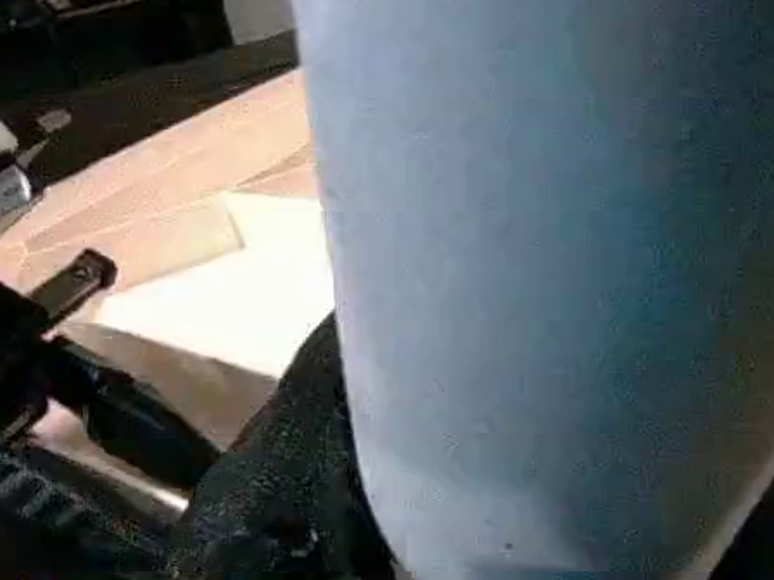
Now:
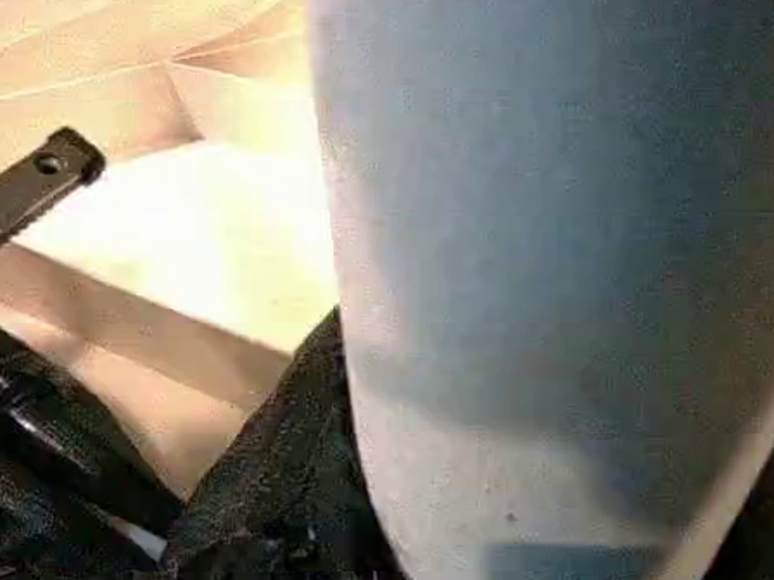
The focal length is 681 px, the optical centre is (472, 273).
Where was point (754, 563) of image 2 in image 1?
on the gripper
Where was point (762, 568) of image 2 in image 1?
on the gripper
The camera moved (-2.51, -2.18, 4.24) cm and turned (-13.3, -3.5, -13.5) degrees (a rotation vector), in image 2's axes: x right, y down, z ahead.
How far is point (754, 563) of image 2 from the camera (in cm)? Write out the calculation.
Match in image 1: it moves with the camera, so can't triangulate
Depth ~ 7.6 cm
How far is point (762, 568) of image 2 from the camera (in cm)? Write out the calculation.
Match in image 1: it moves with the camera, so can't triangulate
Depth ~ 7.5 cm
